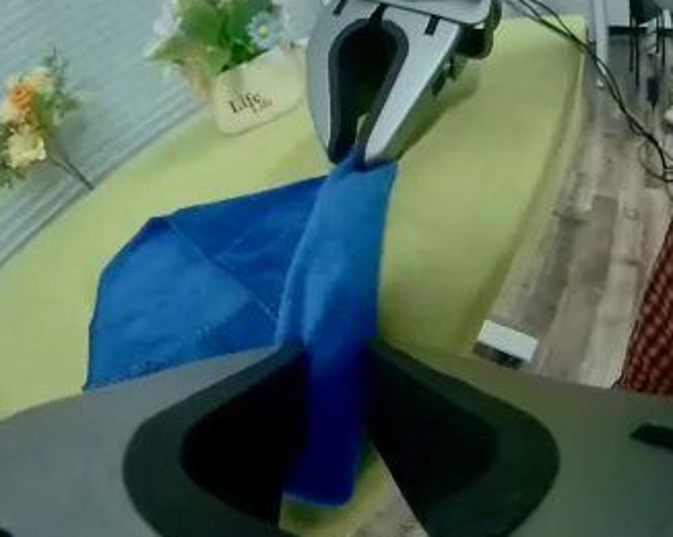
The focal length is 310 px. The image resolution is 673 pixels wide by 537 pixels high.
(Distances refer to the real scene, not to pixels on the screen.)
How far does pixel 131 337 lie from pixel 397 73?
209mm

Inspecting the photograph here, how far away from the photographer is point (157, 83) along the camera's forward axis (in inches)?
18.49

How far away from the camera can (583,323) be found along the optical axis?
31.12 inches

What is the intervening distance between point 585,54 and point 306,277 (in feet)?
1.174

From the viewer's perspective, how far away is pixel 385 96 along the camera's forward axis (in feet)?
0.517

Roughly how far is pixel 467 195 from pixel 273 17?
268 millimetres

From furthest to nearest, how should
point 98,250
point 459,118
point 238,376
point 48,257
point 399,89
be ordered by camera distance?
point 48,257, point 98,250, point 459,118, point 399,89, point 238,376

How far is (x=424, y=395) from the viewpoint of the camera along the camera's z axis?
7.8 cm

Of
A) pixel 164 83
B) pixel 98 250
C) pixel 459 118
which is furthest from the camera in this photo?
pixel 164 83

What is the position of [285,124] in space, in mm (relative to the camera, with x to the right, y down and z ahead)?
(-57, -159, 319)

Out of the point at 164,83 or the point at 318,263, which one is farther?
the point at 164,83

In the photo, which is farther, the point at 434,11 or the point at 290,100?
the point at 290,100

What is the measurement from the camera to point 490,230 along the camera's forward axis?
0.141 m

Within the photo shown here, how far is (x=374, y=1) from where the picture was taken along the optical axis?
0.144 meters

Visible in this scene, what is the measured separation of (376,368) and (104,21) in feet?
2.180

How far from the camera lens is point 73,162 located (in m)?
0.426

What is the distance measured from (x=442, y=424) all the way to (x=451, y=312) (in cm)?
6.1

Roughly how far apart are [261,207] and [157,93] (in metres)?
0.505

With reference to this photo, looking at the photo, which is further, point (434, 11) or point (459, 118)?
point (459, 118)

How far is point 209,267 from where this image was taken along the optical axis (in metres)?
0.164

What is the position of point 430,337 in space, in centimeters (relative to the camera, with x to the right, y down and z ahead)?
(3.6, 2.7, 12.1)

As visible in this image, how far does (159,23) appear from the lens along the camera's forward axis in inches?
9.76

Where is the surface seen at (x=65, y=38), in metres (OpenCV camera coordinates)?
(-0.468, -0.359, 0.324)
